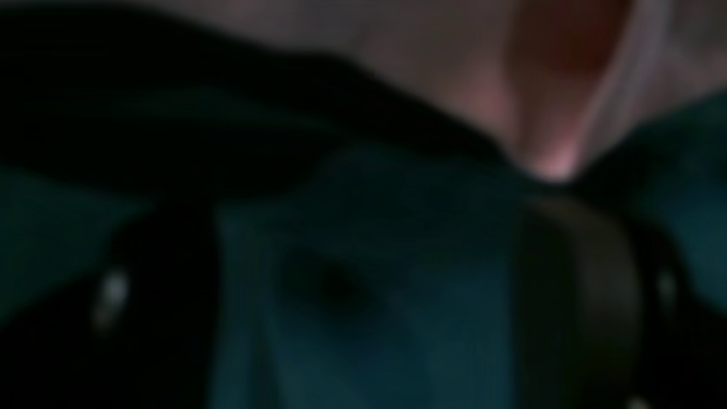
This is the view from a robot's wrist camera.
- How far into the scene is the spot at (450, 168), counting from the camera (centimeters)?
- It's 13.2 centimeters away.
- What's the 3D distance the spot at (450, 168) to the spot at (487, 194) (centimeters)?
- 0.8 centimeters or so.
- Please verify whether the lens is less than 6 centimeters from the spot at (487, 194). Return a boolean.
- false
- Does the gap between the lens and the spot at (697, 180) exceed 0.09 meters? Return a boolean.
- true
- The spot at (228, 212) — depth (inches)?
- Around 5.2 inches.
